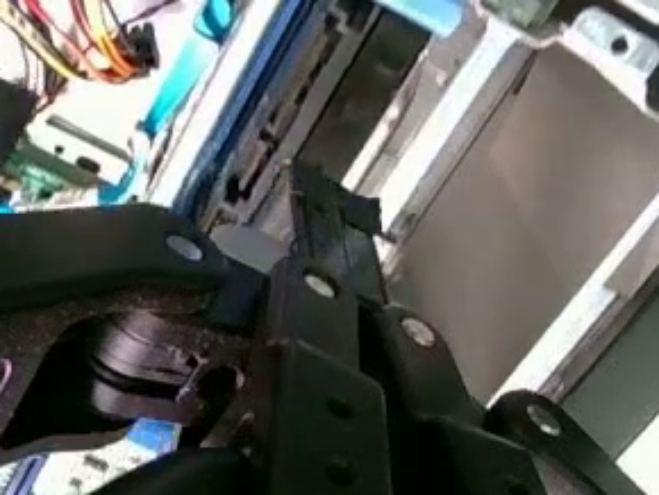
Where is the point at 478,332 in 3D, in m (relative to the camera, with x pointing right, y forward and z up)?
(0.041, 0.252, -0.024)

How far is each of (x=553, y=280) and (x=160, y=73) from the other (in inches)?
6.30

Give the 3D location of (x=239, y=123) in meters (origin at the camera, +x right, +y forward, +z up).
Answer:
(-0.018, 0.176, 0.024)

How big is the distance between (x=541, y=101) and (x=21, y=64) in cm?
17.2

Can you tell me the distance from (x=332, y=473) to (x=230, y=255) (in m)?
0.046

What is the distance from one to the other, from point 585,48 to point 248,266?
78mm

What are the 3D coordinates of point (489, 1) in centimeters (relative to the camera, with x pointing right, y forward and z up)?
(2.7, 15.9, 4.3)

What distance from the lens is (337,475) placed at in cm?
8.4

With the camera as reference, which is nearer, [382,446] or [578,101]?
[382,446]

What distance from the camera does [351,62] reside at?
0.166 m

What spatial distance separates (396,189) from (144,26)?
0.492ft

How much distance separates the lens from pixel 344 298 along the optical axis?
12.1cm

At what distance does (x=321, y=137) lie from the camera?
17.2 centimetres

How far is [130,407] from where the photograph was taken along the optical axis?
108 mm

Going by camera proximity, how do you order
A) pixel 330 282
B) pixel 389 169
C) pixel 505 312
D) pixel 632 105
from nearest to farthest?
pixel 330 282
pixel 389 169
pixel 632 105
pixel 505 312

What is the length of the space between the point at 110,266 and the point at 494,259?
0.598ft

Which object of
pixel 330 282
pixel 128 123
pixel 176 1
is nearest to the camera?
pixel 330 282

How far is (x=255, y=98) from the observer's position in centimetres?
17.3

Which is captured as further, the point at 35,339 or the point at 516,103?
the point at 516,103

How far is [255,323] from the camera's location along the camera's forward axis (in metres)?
0.115

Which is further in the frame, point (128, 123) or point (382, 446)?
point (128, 123)

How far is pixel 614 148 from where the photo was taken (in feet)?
0.697

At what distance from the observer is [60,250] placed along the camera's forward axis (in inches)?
3.79
